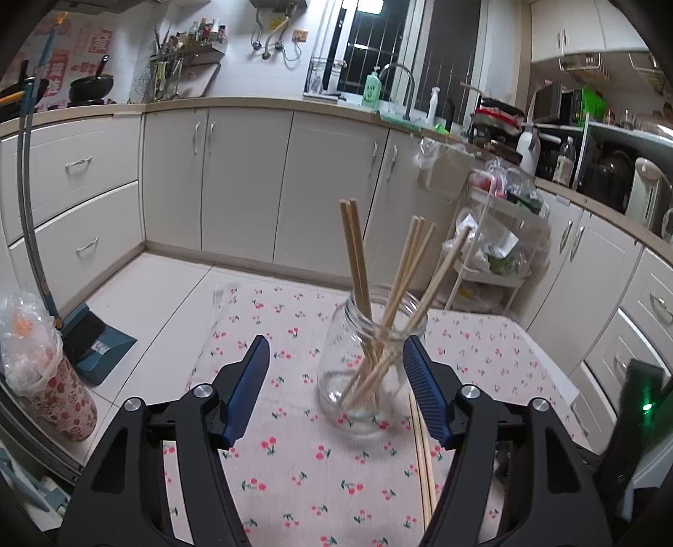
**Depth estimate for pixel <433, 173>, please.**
83.7 cm

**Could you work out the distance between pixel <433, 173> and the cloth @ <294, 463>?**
92.8 cm

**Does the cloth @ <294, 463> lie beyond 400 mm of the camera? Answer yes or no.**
no

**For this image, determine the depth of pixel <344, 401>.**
23.1 cm

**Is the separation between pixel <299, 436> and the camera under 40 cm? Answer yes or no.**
yes

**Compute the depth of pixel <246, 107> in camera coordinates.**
83.5 cm

